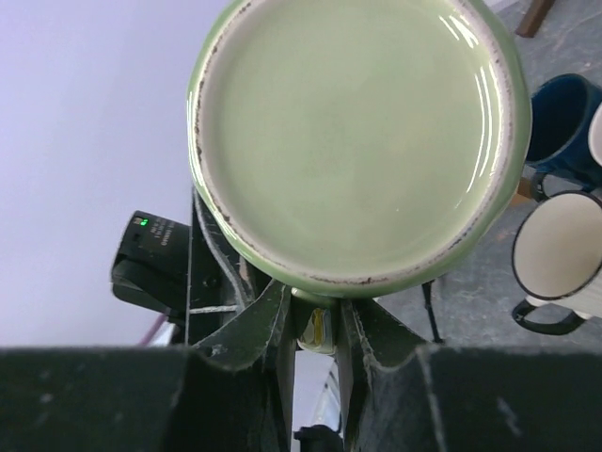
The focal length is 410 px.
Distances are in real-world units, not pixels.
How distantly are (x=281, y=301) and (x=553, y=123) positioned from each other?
412 mm

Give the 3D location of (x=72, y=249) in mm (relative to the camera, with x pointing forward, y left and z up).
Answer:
(729, 398, -41)

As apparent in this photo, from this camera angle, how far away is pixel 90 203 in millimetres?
723

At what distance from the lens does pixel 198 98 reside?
0.089 m

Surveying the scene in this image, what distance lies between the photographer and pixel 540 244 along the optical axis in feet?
1.094

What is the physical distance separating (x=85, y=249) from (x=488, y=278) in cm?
65.9

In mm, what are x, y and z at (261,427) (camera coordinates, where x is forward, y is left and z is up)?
(63, 6, -31)

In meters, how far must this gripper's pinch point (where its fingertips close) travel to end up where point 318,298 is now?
0.037

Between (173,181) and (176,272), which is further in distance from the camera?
(173,181)

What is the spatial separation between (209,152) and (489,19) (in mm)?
68

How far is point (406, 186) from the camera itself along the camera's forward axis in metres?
0.088

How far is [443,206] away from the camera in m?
0.089

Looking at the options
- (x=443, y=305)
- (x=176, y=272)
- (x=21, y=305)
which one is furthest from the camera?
(x=21, y=305)

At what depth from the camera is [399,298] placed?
2.287 ft

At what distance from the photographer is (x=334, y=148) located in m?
0.087

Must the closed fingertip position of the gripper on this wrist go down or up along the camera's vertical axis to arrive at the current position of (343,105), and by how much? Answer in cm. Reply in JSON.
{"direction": "up", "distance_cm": 4.3}

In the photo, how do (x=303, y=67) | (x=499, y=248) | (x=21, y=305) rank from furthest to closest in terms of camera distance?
(x=21, y=305) → (x=499, y=248) → (x=303, y=67)

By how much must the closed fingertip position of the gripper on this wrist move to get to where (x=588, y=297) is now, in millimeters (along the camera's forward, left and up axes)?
(128, -199, -34)

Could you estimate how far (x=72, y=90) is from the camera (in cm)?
69.3

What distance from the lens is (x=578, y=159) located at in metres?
0.346

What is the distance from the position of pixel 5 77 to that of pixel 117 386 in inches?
32.61

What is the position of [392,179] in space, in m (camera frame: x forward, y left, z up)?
(0.088, -0.020, 0.010)

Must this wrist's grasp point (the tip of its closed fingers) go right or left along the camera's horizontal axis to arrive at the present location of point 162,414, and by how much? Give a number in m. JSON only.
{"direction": "left", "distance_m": 0.017}

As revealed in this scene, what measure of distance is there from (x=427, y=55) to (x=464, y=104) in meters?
0.013

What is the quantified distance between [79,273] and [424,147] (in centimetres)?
77.8

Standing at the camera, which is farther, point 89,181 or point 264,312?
point 89,181

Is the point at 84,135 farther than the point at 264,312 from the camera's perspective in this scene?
Yes
